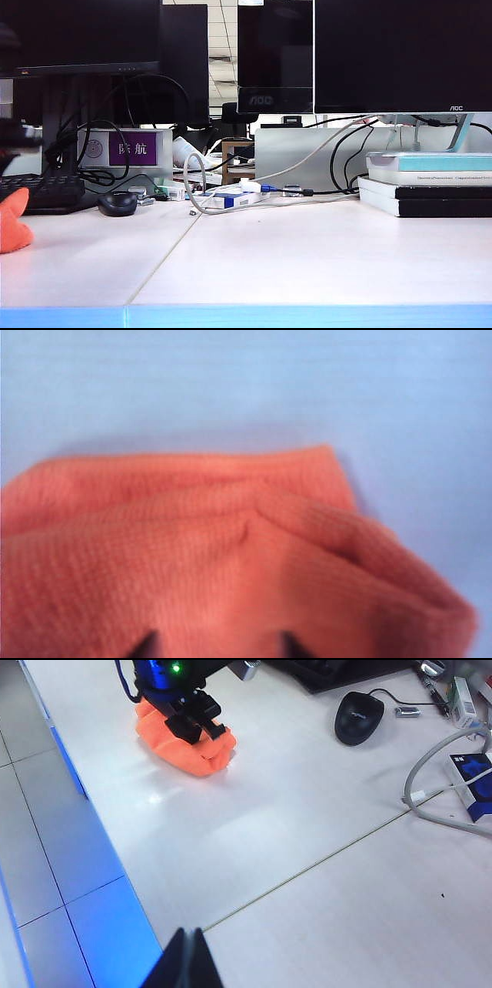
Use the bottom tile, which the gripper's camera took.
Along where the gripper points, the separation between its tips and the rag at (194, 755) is 36 centimetres.
